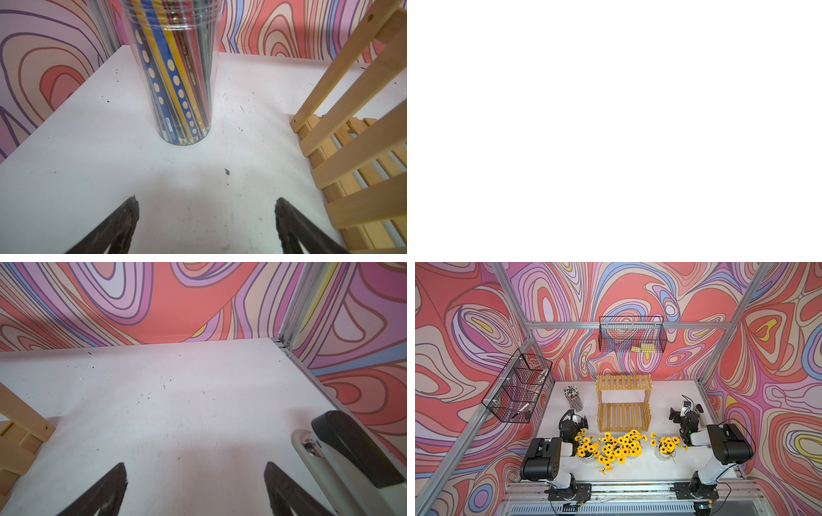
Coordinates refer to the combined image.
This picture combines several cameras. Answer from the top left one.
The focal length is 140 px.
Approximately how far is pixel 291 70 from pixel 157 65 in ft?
1.136

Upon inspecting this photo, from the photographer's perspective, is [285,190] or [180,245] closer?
[180,245]

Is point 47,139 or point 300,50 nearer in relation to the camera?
point 47,139

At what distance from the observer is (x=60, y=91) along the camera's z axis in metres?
0.288

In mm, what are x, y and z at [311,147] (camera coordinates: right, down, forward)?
(139, 28, 185)

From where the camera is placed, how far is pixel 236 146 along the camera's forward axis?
201 mm

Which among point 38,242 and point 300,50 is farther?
point 300,50

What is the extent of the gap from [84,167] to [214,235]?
16.9cm

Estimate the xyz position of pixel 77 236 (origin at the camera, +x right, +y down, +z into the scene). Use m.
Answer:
(-0.118, 0.098, 0.132)

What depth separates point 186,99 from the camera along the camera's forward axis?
5.82 inches

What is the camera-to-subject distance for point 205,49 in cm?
12.4

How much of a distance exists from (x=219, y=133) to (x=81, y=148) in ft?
0.619

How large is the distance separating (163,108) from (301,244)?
5.71 inches

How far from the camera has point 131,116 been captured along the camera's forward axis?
230mm

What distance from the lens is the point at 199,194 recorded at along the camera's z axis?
0.523 ft

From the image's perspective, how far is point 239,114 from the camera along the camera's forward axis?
24.1 cm

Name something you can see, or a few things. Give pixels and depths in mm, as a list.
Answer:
- shelves (352,153): 134 mm

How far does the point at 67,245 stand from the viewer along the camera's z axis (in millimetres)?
128
